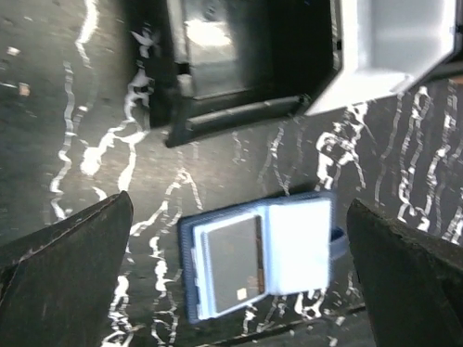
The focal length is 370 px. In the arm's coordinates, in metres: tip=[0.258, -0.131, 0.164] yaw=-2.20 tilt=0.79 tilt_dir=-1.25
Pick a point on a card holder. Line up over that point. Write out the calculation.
Card holder: pixel (253, 250)
Spot straight below the gripper: (141, 138)
Gap right in the image ≈ 0.092 m
Gap up in the image ≈ -0.113 m
Image right, in the arm's axes = (cos(yaw), sin(yaw)) = (cos(-2.20), sin(-2.20)) = (-0.589, -0.808)
Image up, in the arm's axes = (-sin(yaw), cos(yaw)) = (0.808, -0.589)
Move = gap right · image right + gap up · image up = 0.092 · (-0.589, -0.808) + (-0.113) · (0.808, -0.589) = (-0.145, -0.008) m
New position = tip + move = (0.258, -0.131) + (-0.145, -0.008) = (0.113, -0.139) m
Length of the move = √((-0.145)² + (-0.008)²) = 0.145 m
Lined up before the move (within 0.02 m)? 0.145 ≥ 0.02, so no
